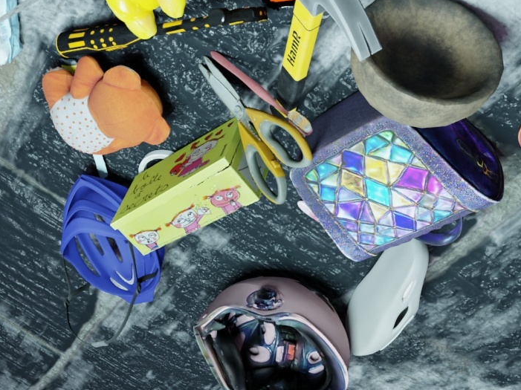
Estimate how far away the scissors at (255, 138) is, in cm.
87.6
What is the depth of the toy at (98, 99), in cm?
95.7
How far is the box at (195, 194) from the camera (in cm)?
96.2
